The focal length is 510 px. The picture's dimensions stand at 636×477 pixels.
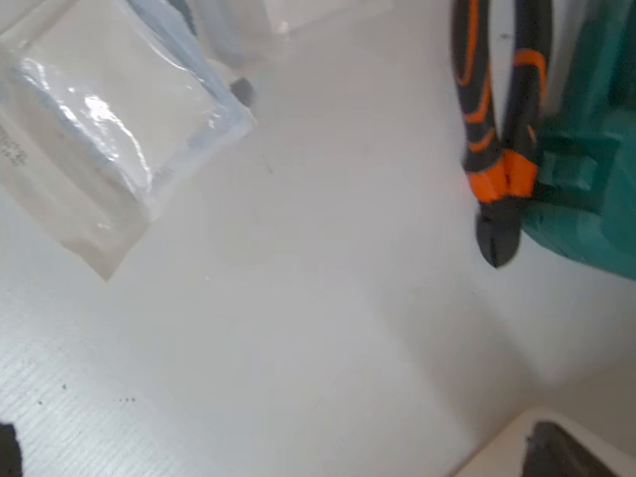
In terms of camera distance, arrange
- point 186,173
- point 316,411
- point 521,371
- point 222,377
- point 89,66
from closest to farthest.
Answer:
point 89,66 < point 186,173 < point 222,377 < point 316,411 < point 521,371

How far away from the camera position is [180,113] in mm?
231

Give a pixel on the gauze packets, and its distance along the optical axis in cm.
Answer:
(112, 92), 21.8 cm

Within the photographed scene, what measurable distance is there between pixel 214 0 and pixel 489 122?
6.24 inches

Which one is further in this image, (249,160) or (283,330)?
(283,330)

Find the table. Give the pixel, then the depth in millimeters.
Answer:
(257, 321), 268 millimeters

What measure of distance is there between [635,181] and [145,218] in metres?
0.25

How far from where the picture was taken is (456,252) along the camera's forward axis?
1.018 ft

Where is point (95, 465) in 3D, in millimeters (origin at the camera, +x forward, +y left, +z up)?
(251, 106, -99)

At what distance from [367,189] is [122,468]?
177 millimetres

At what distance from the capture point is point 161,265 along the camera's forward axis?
0.24 m

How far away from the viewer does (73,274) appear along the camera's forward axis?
22.8 centimetres

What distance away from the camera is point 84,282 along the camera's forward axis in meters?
0.23

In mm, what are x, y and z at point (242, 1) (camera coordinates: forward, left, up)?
(230, 37, 107)

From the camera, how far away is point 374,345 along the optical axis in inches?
11.79

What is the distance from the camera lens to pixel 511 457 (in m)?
0.33

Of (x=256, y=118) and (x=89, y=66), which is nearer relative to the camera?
(x=89, y=66)

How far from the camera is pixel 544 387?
14.06 inches

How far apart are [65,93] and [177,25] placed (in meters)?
0.06
